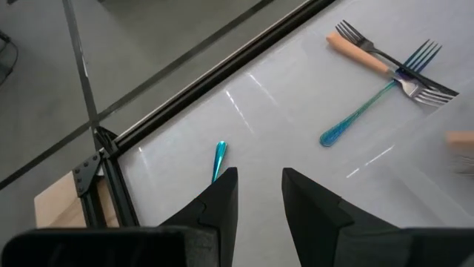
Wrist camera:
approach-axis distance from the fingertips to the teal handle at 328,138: 0.220 m.
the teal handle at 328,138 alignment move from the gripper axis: 0.115 m to the right and 0.063 m down.
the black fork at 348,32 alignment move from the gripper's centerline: 0.168 m to the right and 0.082 m up.
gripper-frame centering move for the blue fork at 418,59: 0.249 m to the right and 0.042 m up.
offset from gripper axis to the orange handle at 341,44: 0.153 m to the right and 0.062 m up.
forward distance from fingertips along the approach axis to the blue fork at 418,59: 0.266 m.
